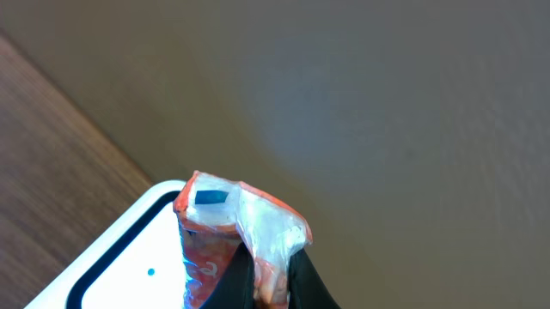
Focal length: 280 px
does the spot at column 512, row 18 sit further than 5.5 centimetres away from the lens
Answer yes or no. yes
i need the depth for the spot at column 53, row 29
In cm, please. 21 centimetres
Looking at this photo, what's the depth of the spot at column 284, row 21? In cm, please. 16 centimetres
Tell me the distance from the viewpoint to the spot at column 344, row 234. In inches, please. 9 inches
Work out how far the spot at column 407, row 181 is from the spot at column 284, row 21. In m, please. 0.13 metres
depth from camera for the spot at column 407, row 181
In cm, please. 19 centimetres
